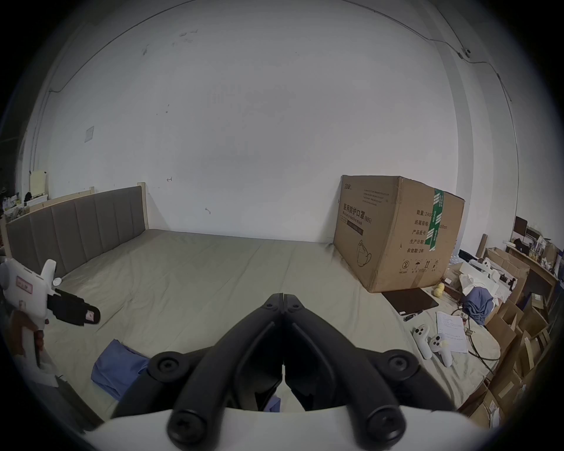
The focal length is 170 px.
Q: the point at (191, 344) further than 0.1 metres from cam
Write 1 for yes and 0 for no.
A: 1
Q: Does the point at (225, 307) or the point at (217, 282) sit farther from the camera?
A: the point at (217, 282)
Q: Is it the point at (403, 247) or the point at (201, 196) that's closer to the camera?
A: the point at (403, 247)
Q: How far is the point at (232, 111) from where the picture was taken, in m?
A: 0.940 metres
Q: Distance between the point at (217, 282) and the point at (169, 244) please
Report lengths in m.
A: 0.540 metres
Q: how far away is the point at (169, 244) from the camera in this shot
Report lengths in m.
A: 0.904 metres
